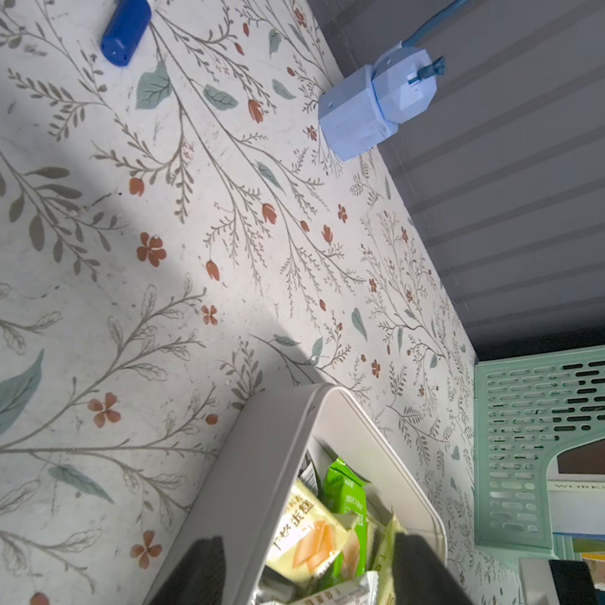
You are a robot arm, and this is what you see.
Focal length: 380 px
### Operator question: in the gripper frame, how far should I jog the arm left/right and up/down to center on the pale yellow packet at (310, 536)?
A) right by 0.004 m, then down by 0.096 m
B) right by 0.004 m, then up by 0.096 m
A

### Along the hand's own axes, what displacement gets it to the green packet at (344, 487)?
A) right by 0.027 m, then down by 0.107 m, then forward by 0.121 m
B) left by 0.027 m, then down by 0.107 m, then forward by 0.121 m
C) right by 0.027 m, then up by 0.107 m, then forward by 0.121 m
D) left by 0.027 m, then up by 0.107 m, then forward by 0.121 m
A

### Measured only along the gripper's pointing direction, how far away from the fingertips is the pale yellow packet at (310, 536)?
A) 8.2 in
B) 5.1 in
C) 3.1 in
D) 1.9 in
C

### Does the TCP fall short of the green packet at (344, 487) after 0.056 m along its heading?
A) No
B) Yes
B

